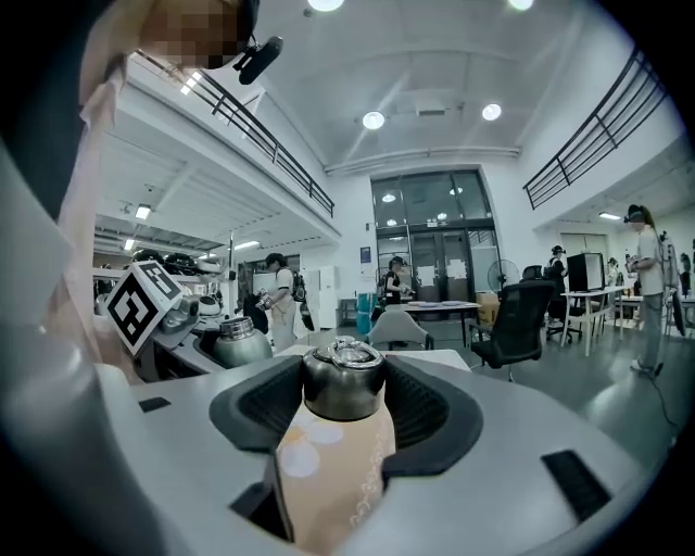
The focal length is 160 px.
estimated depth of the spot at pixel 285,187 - 89.8 in
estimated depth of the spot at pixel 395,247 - 170.4 in
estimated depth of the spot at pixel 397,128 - 128.1 in
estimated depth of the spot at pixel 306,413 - 11.4 in
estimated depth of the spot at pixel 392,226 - 172.5 in
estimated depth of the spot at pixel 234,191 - 83.7 in
